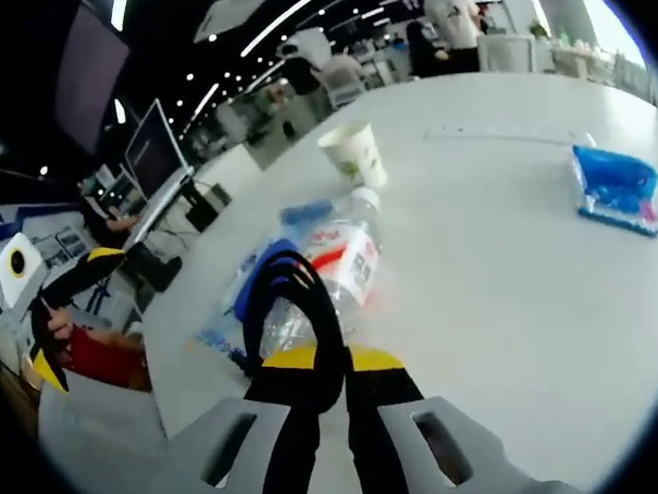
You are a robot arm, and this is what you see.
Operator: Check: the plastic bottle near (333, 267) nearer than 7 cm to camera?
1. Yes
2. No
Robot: 2
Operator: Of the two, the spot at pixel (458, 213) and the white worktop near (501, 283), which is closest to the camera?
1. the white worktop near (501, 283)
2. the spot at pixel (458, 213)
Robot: 1
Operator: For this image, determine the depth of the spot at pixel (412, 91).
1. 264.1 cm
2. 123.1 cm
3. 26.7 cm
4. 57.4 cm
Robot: 4
